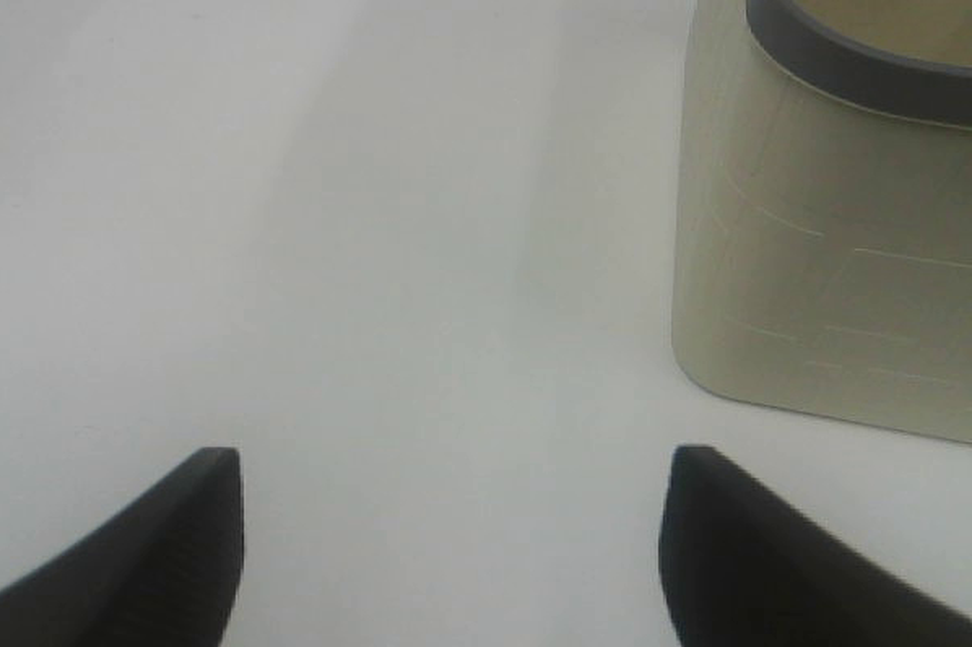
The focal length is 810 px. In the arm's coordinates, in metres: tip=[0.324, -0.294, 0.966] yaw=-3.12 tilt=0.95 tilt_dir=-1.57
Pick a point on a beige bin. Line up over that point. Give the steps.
Beige bin: at (826, 233)
Going straight down, the gripper lands: below the picture
Gap right in the picture ≈ 0.147 m
Gap up in the picture ≈ 0.147 m
Picture right, in the arm's axes = (cos(yaw), sin(yaw)) = (cos(-3.12), sin(-3.12)) = (-1.000, -0.022)
Picture up, in the arm's axes = (-sin(yaw), cos(yaw)) = (0.022, -1.000)
Move = gap right · picture right + gap up · picture up = 0.147 · (-1.000, -0.022) + 0.147 · (0.022, -1.000) = (-0.144, -0.150) m
New position = tip + move = (0.324, -0.294) + (-0.144, -0.150) = (0.180, -0.444) m
Length of the move = √((-0.144)² + (-0.150)²) = 0.208 m
Lined up to begin with (within 0.02 m)? 0.208 ≥ 0.02, so no
